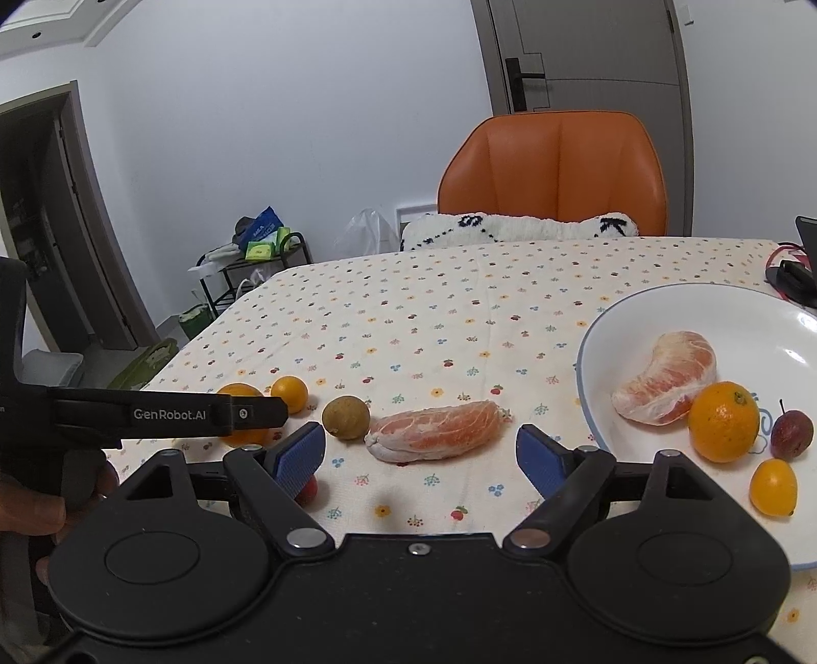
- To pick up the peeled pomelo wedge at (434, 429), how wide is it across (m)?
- Something like 0.027 meters.
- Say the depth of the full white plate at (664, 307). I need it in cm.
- Depth: 21.1 centimeters.
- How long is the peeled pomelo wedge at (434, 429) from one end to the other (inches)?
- My estimate is 2.9 inches.
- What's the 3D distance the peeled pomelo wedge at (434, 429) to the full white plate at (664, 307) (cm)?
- The distance is about 16.8 centimeters.
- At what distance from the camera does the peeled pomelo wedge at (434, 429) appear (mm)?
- Depth: 182 millimeters.
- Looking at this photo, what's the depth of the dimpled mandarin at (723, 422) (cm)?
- Roughly 12.5 centimeters from the viewpoint.
